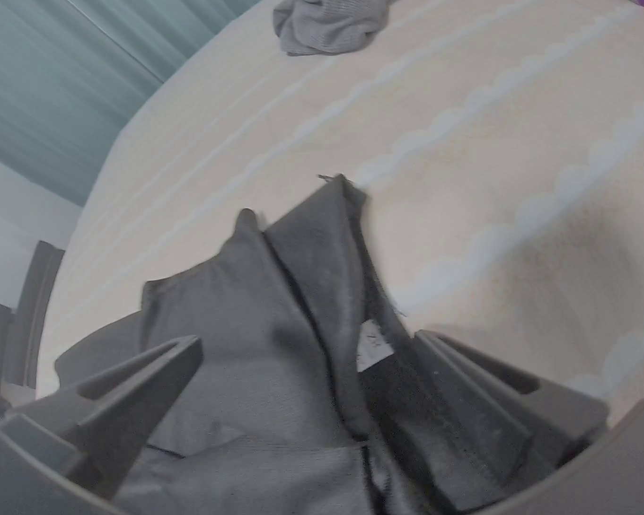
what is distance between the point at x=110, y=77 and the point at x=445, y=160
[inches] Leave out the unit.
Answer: 72.7
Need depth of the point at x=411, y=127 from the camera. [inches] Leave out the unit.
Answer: 5.5
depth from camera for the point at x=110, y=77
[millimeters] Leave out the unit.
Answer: 898
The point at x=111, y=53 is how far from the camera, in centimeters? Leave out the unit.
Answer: 78.3
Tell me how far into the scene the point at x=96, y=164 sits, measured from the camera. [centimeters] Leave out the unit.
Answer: 141.3
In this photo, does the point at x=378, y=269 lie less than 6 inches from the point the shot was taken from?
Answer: yes
